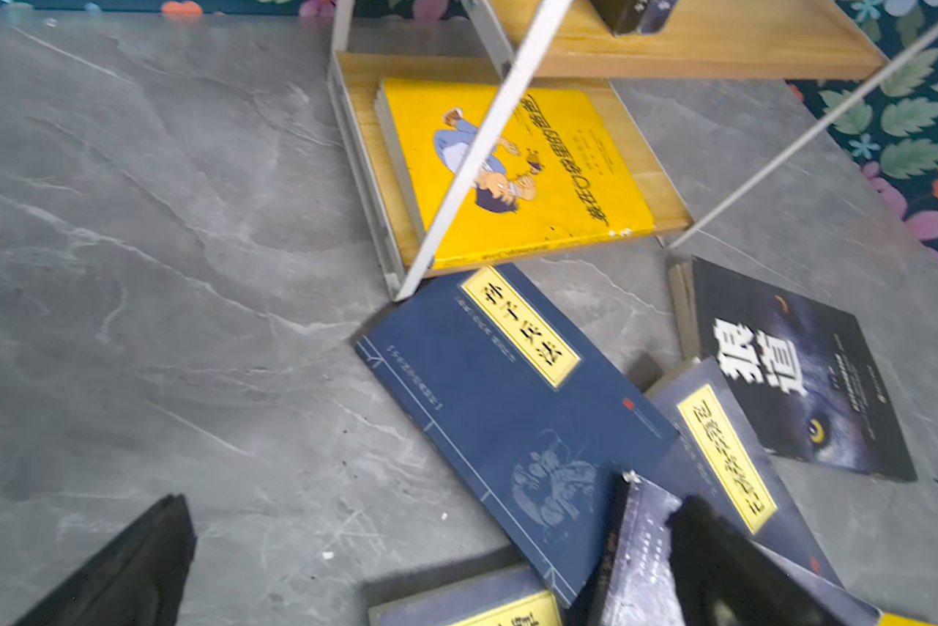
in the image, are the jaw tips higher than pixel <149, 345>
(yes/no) no
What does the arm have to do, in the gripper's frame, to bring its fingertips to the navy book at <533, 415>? 61 millimetres right, then 150 millimetres down, then 175 millimetres forward
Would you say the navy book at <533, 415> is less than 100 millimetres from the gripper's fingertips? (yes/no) no
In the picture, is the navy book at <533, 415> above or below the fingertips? above
